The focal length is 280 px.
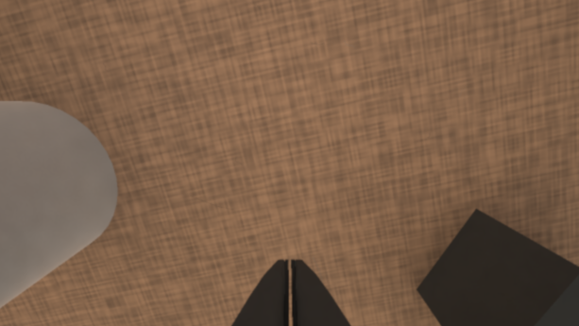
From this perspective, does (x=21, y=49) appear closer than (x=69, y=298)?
Yes

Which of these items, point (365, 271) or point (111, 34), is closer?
point (111, 34)

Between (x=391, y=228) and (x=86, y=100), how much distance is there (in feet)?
0.447

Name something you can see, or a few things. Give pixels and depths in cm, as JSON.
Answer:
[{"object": "cube", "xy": [505, 284], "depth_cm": 9.4}]

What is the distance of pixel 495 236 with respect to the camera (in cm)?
10.6

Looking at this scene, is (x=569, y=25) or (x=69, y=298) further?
(x=69, y=298)

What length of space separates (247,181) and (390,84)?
69 mm

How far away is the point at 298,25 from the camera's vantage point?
4.17 inches

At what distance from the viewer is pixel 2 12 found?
0.105 meters

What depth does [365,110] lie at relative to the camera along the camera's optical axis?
0.113 meters

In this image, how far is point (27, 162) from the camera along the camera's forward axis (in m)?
0.082

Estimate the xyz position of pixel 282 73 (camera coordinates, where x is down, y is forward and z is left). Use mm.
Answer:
(-35, 109, 3)

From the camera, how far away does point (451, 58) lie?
4.27 inches

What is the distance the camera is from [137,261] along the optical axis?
126mm

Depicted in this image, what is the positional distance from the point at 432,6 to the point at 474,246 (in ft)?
0.308

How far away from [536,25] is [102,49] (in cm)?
16.3

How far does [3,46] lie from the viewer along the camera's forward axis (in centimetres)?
10.7

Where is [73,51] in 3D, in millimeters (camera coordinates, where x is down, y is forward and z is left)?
(-42, 108, 82)
